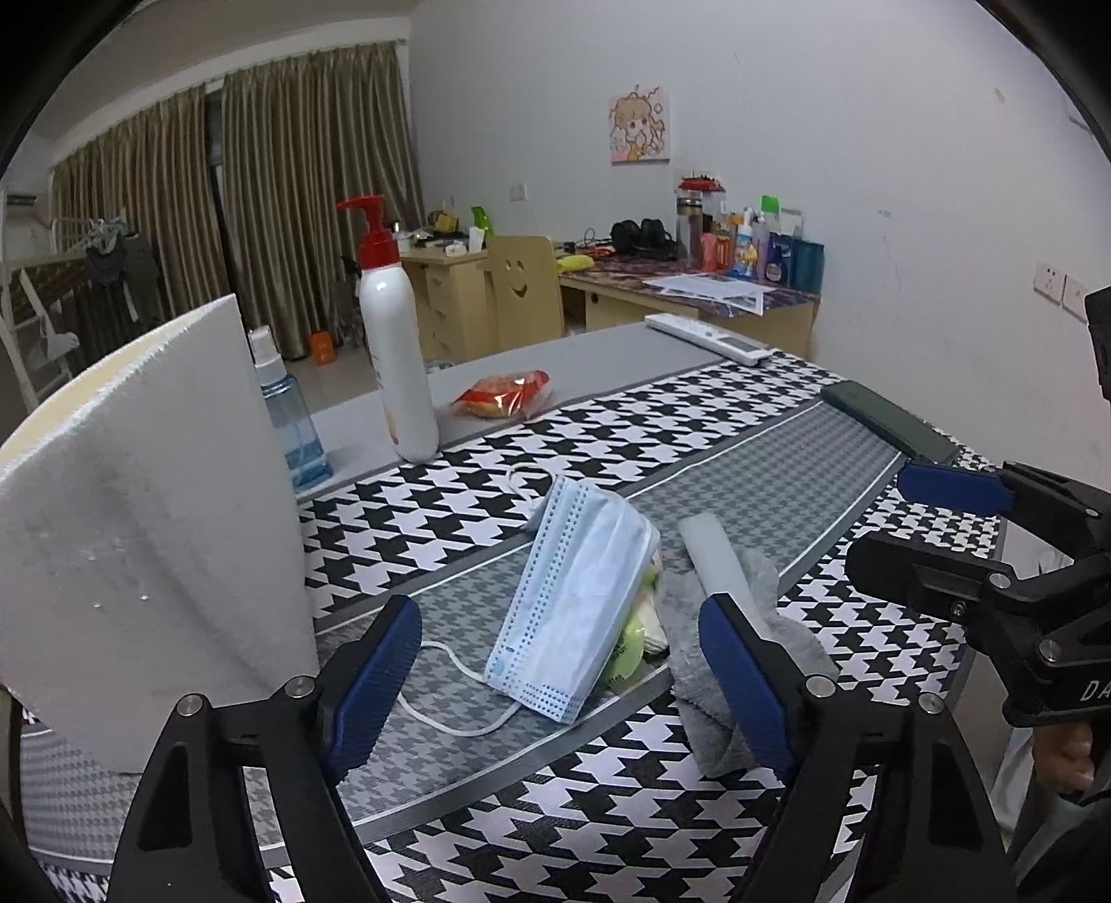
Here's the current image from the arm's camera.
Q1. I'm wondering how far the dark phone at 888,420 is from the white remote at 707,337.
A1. about 24.3 centimeters

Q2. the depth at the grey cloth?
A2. about 14.1 centimeters

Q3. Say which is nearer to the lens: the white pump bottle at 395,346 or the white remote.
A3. the white pump bottle

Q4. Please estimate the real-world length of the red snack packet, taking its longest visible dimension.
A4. about 7.9 centimeters

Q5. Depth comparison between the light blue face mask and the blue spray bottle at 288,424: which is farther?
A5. the blue spray bottle

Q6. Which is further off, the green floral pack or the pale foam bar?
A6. the pale foam bar

